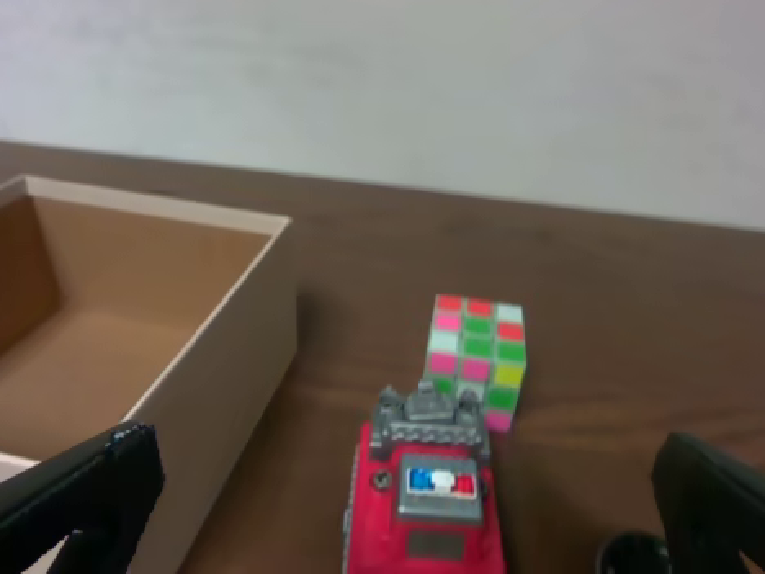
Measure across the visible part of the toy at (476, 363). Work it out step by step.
True size: about 5.3 cm
Edges: (428, 356), (523, 370)
Size in pixels = sqrt((523 - 428)^2 + (370 - 356)^2) = 96 px
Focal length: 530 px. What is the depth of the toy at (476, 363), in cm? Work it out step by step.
Distance = focal length * true size / size in pixels = 530 * 5.3 / 96 = 29.3 cm
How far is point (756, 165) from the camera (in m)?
0.545
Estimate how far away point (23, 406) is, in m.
0.304
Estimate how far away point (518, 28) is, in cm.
49.7
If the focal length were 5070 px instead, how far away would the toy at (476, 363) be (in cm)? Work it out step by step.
Distance = focal length * true size / size in pixels = 5070 * 5.3 / 96 = 279.9 cm
